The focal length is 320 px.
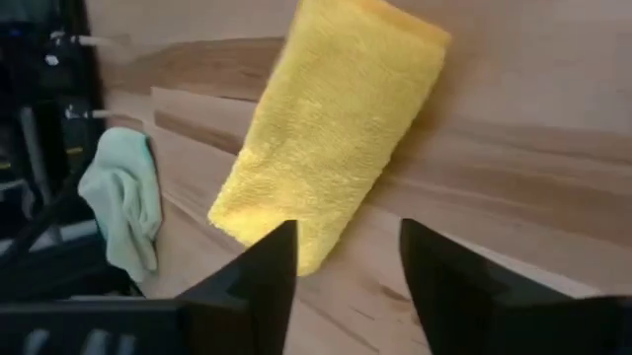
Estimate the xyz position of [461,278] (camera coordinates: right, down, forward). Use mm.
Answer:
(29, 21, 67)

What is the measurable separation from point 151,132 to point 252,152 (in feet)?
0.873

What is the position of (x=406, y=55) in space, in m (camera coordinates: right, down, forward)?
(0.034, -0.050, 0.130)

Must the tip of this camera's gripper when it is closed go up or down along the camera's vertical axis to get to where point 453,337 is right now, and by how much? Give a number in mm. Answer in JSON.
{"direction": "down", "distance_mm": 17}

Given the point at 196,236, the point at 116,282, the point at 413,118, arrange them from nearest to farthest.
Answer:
1. the point at 413,118
2. the point at 196,236
3. the point at 116,282

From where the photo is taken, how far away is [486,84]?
125 millimetres

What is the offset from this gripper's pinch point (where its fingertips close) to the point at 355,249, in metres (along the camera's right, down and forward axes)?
(0.009, 0.023, 0.080)

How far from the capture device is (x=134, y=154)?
398 millimetres

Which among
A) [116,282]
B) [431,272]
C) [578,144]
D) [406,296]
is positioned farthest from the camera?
[116,282]

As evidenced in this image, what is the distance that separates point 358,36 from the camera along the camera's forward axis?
13.3cm

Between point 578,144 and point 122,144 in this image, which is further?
point 122,144

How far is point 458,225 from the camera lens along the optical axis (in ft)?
0.471

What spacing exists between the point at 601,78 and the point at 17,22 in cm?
65.4

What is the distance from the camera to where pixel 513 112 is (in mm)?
120

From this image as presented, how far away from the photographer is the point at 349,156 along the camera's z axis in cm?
15.6

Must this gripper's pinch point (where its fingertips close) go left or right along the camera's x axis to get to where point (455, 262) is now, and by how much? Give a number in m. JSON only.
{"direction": "right", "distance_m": 0.020}

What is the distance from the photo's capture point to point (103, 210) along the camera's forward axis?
0.452 m

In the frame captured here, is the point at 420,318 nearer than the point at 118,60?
Yes

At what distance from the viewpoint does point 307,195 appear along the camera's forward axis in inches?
6.82

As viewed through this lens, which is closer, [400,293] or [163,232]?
[400,293]

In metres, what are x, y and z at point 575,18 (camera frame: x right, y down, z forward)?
(0.082, -0.052, 0.103)

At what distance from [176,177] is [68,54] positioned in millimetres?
301

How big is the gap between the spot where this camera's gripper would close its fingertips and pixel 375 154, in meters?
0.055

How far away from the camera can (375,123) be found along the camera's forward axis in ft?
0.477

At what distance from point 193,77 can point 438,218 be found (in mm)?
243

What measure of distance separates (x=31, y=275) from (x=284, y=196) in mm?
582

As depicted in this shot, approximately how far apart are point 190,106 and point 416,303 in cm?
27.5
